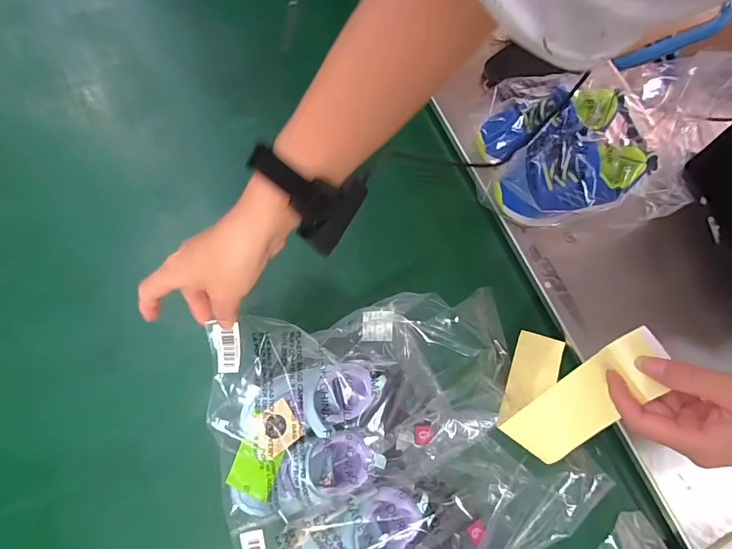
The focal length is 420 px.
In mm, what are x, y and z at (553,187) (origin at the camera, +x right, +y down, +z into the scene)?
(209, -95, 467)

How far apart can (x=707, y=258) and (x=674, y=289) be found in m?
0.051

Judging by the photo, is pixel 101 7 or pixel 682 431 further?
pixel 101 7

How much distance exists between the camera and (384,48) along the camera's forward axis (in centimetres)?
27.4

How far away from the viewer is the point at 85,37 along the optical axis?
613 mm

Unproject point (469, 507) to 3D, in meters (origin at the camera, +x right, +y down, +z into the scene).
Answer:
(0.109, 0.247, 0.428)

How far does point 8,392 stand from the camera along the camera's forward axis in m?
0.474

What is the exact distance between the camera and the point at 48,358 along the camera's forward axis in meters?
0.489

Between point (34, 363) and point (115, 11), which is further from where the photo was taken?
point (115, 11)

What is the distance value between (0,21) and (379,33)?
0.661m

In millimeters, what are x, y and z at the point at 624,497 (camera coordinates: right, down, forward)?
(281, 243, 438)

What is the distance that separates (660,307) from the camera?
0.499 metres

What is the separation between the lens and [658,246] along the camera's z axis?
50.5 centimetres

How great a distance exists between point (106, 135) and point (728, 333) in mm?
813

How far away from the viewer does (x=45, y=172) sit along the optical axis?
545 mm

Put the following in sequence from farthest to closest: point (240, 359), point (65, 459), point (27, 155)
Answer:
point (27, 155) → point (65, 459) → point (240, 359)

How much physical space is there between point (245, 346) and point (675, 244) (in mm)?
513

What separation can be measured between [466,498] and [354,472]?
0.424 feet

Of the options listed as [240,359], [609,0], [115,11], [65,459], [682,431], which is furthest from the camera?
[115,11]

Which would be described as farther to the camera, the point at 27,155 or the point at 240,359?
the point at 27,155

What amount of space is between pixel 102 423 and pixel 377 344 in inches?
13.26

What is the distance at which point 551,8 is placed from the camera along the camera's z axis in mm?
242

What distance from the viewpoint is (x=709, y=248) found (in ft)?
1.617
